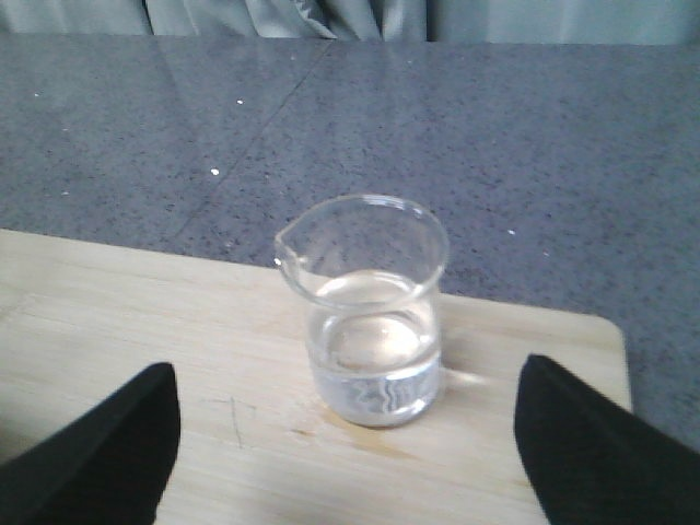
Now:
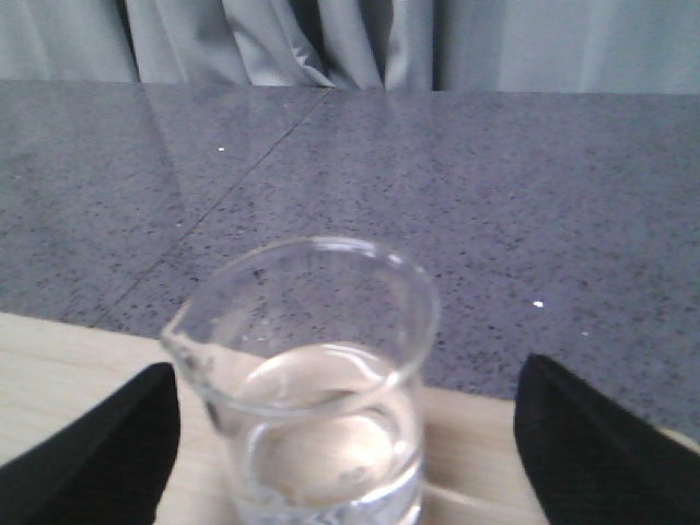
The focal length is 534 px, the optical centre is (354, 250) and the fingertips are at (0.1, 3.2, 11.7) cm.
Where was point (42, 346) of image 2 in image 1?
[133, 267]
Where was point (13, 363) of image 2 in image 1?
[115, 279]
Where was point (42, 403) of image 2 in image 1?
[144, 305]
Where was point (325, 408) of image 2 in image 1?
[373, 309]
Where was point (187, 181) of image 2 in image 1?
[215, 132]
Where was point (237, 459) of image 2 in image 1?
[315, 339]
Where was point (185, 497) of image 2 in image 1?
[263, 362]
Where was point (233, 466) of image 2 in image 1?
[311, 342]
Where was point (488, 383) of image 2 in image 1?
[471, 290]
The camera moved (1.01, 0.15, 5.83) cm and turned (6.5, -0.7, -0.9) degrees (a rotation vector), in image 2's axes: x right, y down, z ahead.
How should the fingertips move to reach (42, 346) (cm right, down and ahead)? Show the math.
Match in image 1: (133, 267)
Lens distortion: small
Without the rotation = (133, 267) rotated by (-6.5, 0.7, 0.9) degrees = (138, 324)
Disparity in x = 138 - 42 = 96 px
Pixels from centre = 138 - 354 = -216 px
Depth = (focal length * move right - pixels from centre * move ahead) / disparity = (534 * 1.01 - (-216) * 5.83) / 96 = (539.34 - (-1259.28)) / 96 = 1798.62 / 96 = 18.7 cm
Right of the camera: about -10.7 cm
Down from the camera: about 3.3 cm
From the fingertips = (right, down, depth) - fingertips = (-10.7, 3.3, 18.7) - (0.1, 3.2, 11.7) = (-10.8, 0.1, 7.0) cm
Between the fingers? no
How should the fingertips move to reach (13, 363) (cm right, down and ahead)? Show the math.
Match in image 1: (115, 279)
Lens distortion: small
Without the rotation = (115, 279) rotated by (-6.5, 0.7, 0.9) degrees = (119, 336)
Disparity in x = 119 - 13 = 106 px
Pixels from centre = 119 - 354 = -235 px
Depth = (focal length * move right - pixels from centre * move ahead) / disparity = (534 * 1.01 - (-235) * 5.83) / 106 = (539.34 - (-1370.05)) / 106 = 1909.39 / 106 = 18.0 cm
Right of the camera: about -11.3 cm
Down from the camera: about 3.8 cm
From the fingertips = (right, down, depth) - fingertips = (-11.3, 3.8, 18.0) - (0.1, 3.2, 11.7) = (-11.4, 0.6, 6.3) cm
Between the fingers? no
